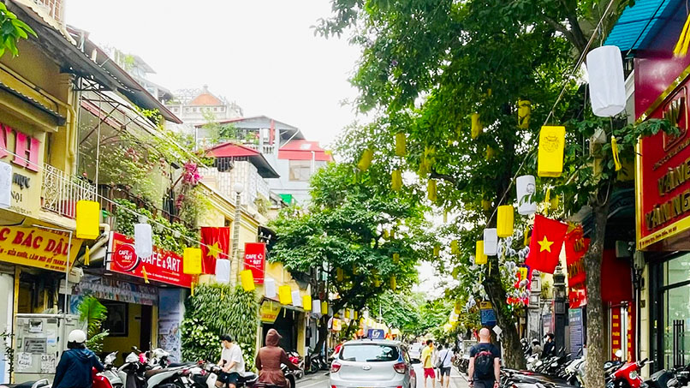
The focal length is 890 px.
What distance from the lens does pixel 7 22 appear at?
275 inches

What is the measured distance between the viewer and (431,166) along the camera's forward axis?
819 inches

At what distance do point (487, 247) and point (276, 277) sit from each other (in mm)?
18821

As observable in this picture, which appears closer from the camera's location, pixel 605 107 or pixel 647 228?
pixel 605 107

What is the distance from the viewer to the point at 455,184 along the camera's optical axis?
2348 cm

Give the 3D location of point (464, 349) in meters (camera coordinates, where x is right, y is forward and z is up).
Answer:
(8.86, 66.61, -11.52)

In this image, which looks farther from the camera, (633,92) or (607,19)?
(633,92)

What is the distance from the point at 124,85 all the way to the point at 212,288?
9395 millimetres

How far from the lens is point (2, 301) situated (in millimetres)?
18243

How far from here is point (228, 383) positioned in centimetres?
1827

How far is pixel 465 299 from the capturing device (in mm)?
52405

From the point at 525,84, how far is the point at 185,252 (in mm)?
11280

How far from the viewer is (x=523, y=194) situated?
54.3 feet

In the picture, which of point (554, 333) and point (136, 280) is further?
point (554, 333)

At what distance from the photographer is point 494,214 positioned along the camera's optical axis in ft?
77.8

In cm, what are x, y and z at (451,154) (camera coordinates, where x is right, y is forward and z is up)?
(263, 2205, 98)

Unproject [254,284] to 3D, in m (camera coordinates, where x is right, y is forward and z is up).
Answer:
(-3.10, 30.26, -3.11)

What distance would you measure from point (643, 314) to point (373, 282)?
2191 cm

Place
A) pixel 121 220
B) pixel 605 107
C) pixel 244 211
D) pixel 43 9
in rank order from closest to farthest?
1. pixel 605 107
2. pixel 43 9
3. pixel 121 220
4. pixel 244 211

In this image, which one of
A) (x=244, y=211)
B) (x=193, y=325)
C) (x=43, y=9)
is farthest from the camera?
(x=244, y=211)

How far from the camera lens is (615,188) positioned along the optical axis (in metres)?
17.2

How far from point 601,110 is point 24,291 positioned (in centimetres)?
1371

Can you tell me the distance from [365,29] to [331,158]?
31607 millimetres
